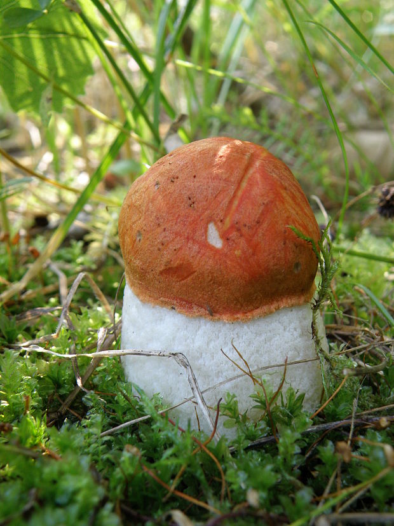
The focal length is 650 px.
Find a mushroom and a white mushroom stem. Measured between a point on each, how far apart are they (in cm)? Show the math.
Mushroom: at (218, 274), depth ~ 17.3 cm
White mushroom stem: at (213, 362), depth ~ 18.0 cm
Offset across the image ~ 2.5 cm
Depth offset = 18.0 - 17.3 = 0.7 cm
Distance = sqrt(offset across the image**2 + depth offset**2) = sqrt(2.5**2 + 0.7**2) = 2.6 cm
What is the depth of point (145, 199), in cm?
18.3
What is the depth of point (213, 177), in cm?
17.7
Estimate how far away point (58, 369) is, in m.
0.200
